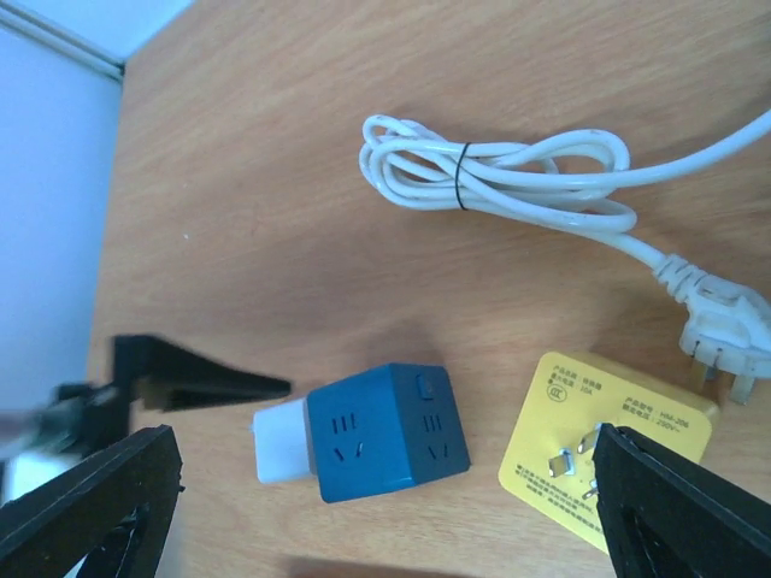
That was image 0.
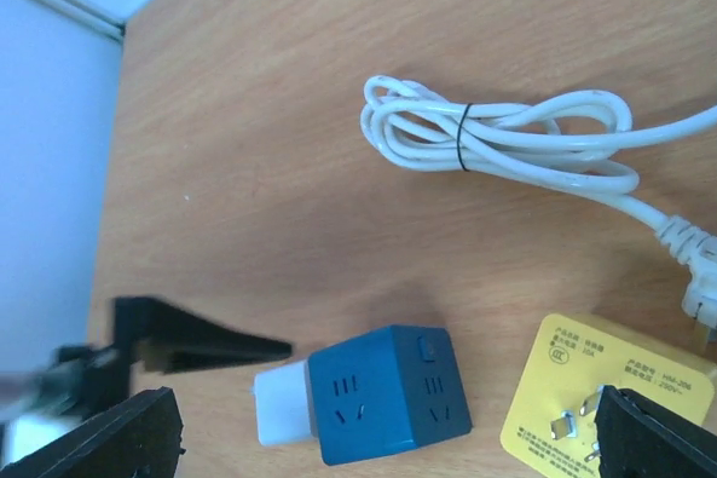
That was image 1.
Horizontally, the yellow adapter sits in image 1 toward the right.
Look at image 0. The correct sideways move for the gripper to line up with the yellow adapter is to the right.
